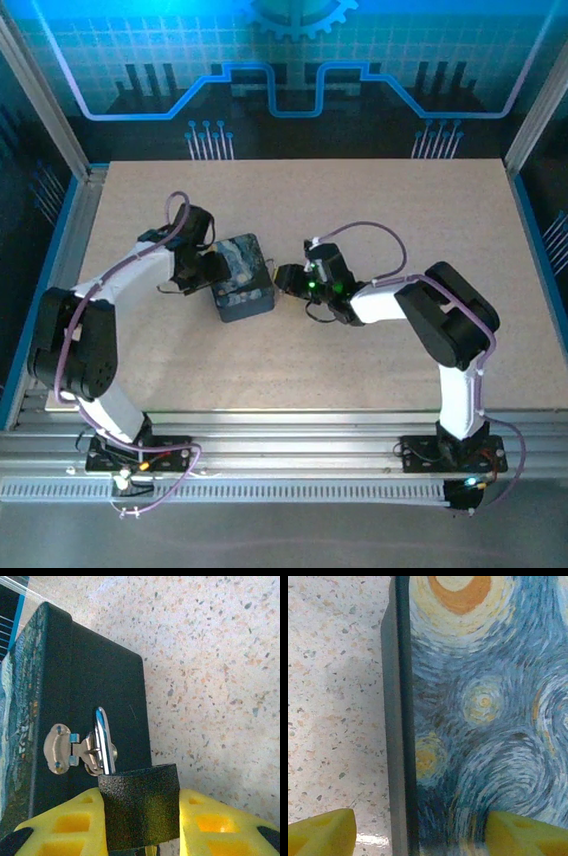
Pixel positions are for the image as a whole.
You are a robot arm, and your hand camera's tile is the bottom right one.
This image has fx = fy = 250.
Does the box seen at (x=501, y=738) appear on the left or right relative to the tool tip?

From what I can see, right.

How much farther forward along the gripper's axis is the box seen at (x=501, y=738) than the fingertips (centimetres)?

0.7 centimetres forward.

